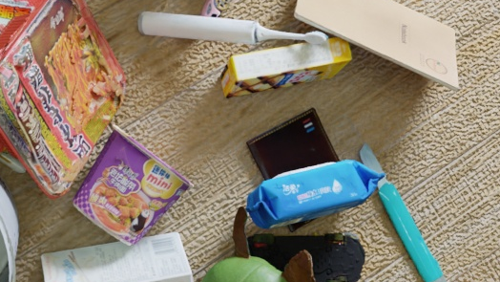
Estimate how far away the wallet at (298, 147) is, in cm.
105.6
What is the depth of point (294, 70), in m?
1.002
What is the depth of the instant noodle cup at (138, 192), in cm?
96.7
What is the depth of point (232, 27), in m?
0.975
